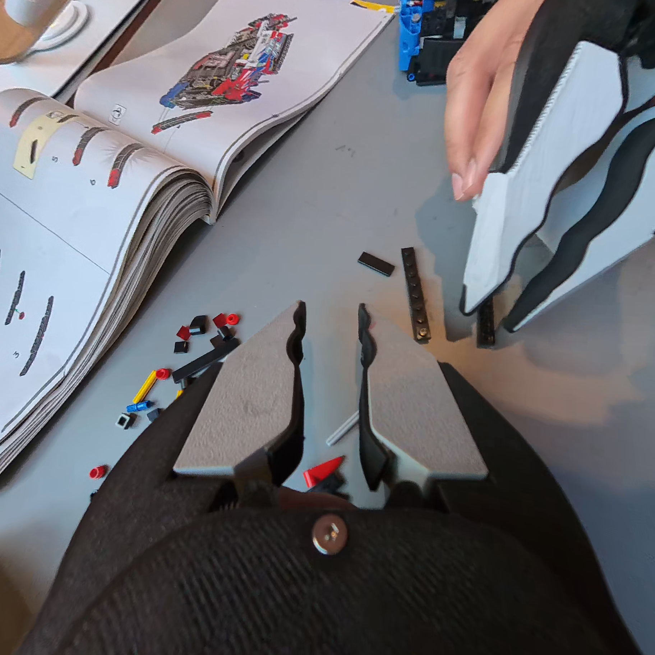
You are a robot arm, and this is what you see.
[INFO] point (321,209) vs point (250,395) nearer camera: point (250,395)
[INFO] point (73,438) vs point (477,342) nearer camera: point (477,342)
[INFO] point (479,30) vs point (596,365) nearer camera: point (479,30)
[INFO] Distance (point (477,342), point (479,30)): 149 mm
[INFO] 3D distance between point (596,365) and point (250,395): 182 mm
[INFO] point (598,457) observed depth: 140 mm
